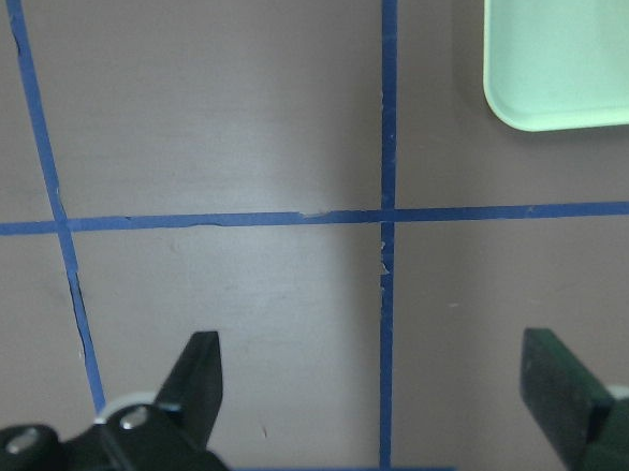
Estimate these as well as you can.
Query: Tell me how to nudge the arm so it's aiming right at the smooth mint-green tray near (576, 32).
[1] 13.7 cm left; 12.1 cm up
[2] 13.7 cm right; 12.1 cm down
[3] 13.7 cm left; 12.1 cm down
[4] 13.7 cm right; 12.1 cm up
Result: [4] 13.7 cm right; 12.1 cm up
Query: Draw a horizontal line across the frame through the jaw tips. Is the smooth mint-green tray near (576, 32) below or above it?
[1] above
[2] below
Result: [1] above
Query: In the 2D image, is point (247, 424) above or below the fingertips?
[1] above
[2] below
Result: [2] below
